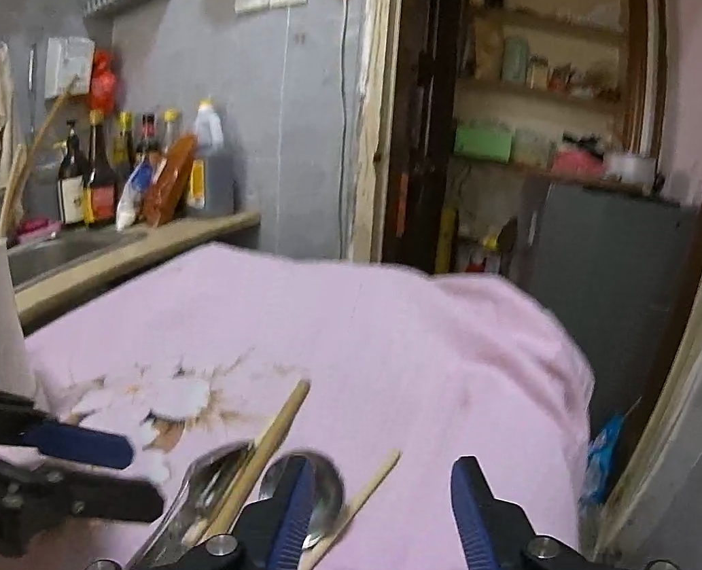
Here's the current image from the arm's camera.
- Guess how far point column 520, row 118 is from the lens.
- 69.6 inches
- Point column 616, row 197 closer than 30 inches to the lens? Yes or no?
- no
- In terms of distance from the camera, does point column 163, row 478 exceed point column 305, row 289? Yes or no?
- no
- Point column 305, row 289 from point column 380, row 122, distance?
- 18.0 inches
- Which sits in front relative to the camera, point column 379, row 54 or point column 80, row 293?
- point column 80, row 293
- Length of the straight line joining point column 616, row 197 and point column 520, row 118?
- 41.0 inches
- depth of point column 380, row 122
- 29.5 inches
